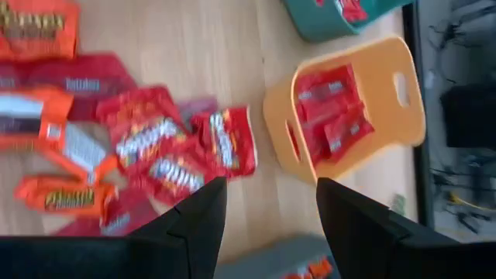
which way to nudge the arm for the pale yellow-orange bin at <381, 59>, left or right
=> That's right.
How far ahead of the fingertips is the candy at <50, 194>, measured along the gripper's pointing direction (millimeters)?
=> Around 75 mm forward.
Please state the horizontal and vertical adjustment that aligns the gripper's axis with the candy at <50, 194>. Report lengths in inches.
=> In the gripper frame, pointing the fingers straight at the candy at <50, 194> calls for a shift of 7 in left and 2 in down.
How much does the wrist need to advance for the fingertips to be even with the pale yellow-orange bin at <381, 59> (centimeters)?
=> The pale yellow-orange bin at <381, 59> is 26 cm ahead.
